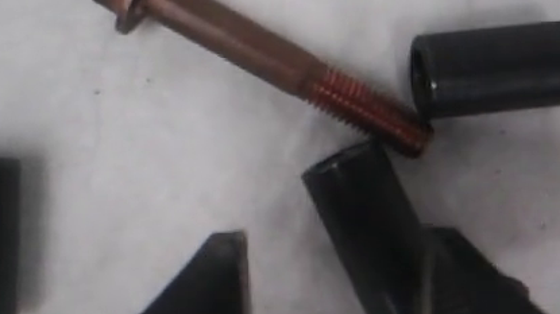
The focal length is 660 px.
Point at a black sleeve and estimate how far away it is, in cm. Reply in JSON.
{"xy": [366, 232], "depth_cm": 12.6}
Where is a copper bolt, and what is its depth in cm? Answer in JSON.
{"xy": [246, 43], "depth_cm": 13.0}
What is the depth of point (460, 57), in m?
0.124
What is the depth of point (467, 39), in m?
0.126
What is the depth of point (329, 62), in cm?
14.7
